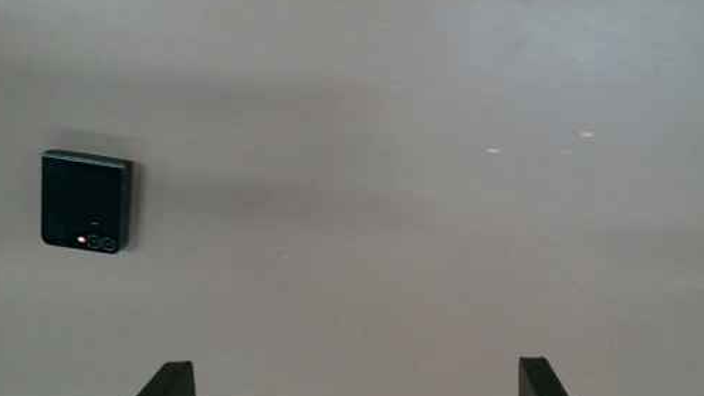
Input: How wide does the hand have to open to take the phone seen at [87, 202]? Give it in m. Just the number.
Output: 0.074
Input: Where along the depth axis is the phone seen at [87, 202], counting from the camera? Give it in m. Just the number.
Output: 0.465
